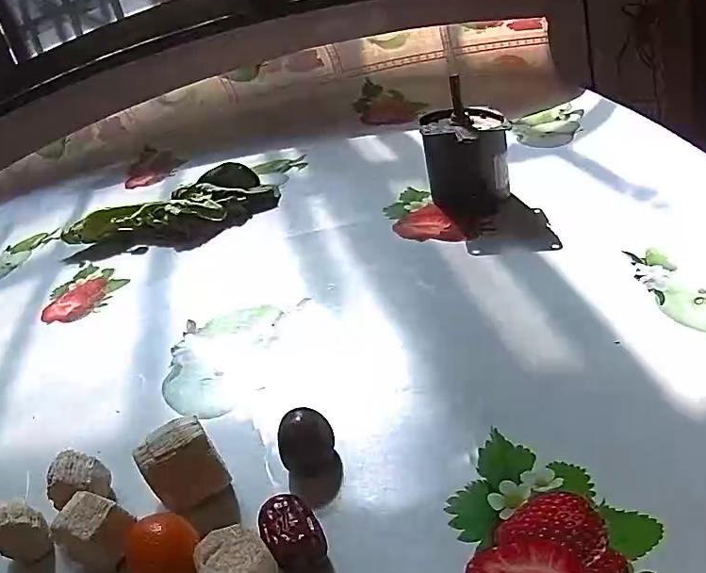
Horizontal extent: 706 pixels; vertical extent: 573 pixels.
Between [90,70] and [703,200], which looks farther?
[90,70]

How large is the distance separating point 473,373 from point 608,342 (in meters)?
0.070

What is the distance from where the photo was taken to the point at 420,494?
205 millimetres

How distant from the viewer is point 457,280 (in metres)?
0.323

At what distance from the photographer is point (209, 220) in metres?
0.440

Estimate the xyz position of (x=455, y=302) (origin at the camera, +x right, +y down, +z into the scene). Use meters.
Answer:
(0.054, 0.007, 0.304)

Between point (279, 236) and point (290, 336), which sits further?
point (279, 236)

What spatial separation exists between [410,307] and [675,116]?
1.328m

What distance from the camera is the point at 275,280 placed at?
0.356 m

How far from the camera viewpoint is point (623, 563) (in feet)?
0.539

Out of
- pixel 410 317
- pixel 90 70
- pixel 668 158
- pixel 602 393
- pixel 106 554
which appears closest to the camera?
pixel 106 554

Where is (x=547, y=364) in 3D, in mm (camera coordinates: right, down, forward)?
(89, 31, 253)

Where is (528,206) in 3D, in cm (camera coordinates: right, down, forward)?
(12.0, -5.9, 38.8)

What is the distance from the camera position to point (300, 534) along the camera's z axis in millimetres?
178

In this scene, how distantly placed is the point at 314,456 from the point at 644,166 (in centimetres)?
32.3

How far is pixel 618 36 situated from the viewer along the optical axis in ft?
3.953

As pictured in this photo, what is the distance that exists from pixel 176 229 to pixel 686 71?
1.320 meters

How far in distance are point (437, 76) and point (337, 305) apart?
0.397 m

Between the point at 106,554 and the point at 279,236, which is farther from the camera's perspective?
the point at 279,236

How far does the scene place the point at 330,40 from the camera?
1.200 metres

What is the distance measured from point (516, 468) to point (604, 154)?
1.026 feet

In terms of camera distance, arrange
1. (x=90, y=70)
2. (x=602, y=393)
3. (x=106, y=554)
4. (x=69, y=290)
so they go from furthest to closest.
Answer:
(x=90, y=70)
(x=69, y=290)
(x=602, y=393)
(x=106, y=554)

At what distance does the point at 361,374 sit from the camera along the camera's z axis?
0.268 m
